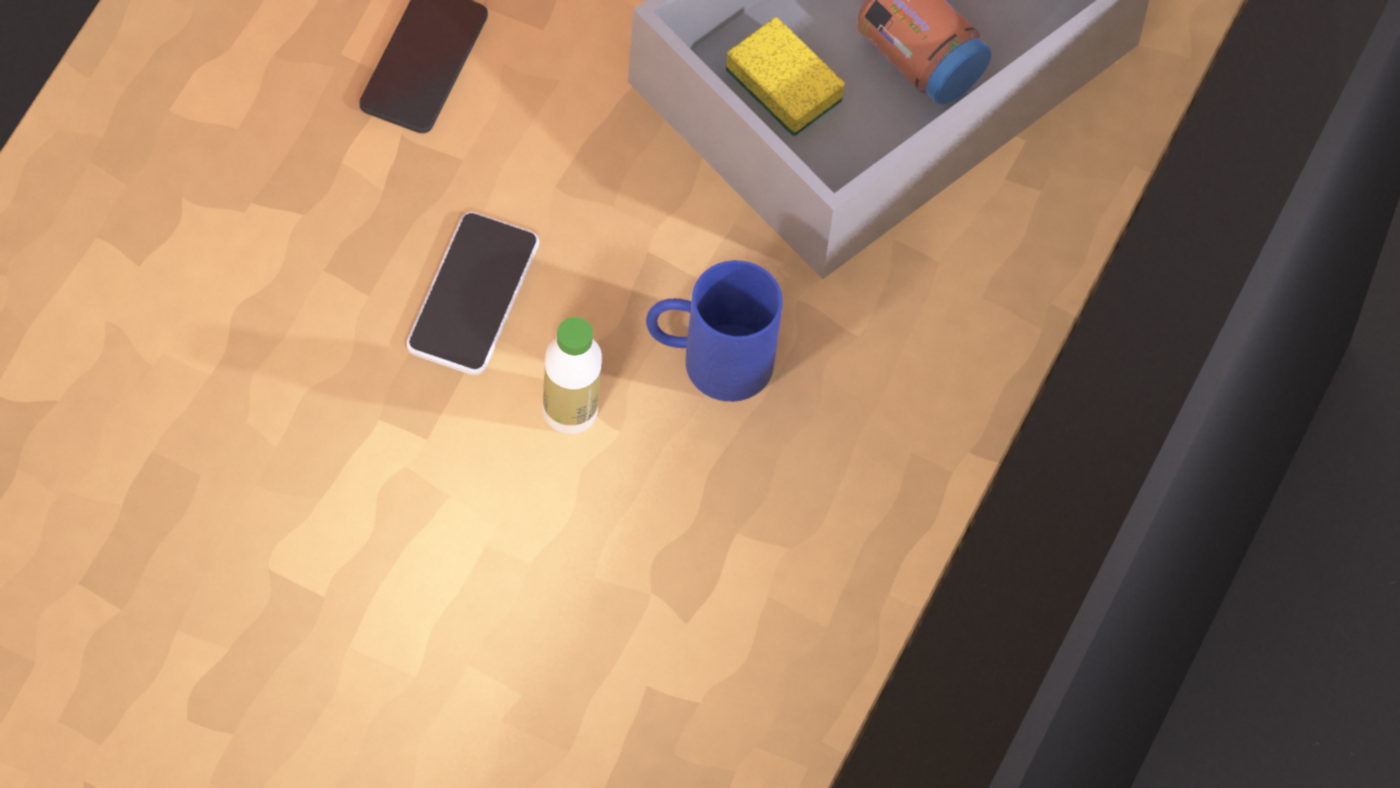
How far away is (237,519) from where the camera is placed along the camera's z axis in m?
4.355

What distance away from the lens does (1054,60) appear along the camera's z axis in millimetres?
4504

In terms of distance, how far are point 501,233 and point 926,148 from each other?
1.238ft

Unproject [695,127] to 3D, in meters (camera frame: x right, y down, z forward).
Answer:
(-0.004, -0.233, 4.520)

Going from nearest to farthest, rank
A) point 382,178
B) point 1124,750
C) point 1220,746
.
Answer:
point 382,178, point 1124,750, point 1220,746

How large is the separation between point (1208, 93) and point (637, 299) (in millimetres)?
1369

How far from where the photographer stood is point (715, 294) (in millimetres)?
4411

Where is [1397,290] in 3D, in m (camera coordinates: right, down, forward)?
(0.752, -0.112, 5.570)

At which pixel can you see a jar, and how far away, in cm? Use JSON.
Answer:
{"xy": [926, 44], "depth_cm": 453.1}

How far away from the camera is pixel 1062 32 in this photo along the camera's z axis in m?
4.486

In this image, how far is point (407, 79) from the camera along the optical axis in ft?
14.959

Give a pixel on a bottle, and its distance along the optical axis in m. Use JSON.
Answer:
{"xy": [572, 377], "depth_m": 4.325}

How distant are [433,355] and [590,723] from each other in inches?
14.42

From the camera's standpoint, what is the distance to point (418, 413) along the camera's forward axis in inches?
173.71

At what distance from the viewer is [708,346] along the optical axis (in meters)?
4.362

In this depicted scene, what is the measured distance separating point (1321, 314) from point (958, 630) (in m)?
0.631

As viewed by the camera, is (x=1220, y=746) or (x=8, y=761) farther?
(x=1220, y=746)

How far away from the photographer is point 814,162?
179.03 inches

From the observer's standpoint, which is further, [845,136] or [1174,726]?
[1174,726]
